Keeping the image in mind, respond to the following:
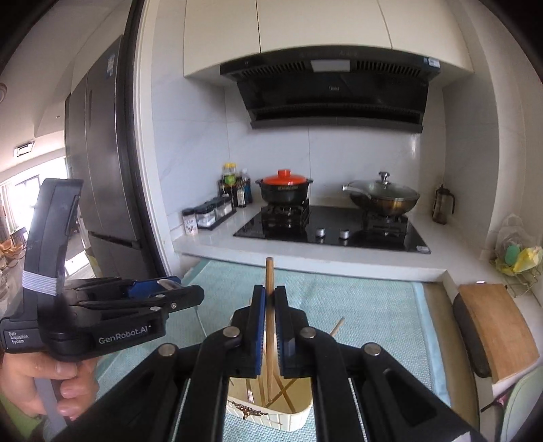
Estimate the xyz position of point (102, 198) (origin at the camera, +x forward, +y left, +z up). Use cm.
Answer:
(84.6, 89.1, 19.6)

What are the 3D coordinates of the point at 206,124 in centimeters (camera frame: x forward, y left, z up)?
(94.1, 31.9, 57.4)

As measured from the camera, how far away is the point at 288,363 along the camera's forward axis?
0.07m

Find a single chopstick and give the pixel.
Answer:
(270, 282)

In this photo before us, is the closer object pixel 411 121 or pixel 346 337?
pixel 346 337

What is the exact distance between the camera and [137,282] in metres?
0.17

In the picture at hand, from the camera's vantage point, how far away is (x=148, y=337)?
96 mm

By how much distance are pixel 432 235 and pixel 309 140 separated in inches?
30.47

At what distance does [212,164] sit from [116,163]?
50.9 cm

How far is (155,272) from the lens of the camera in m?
0.86

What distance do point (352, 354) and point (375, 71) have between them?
971 mm

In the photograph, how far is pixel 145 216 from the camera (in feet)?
2.39

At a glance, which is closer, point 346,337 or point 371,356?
point 371,356

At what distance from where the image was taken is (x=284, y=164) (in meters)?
1.11

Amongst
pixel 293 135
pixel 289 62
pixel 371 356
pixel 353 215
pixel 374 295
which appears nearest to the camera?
pixel 371 356

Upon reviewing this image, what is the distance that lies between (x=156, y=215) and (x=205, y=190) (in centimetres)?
34.6

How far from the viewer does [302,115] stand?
0.89 m

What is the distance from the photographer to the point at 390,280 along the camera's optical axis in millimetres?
558
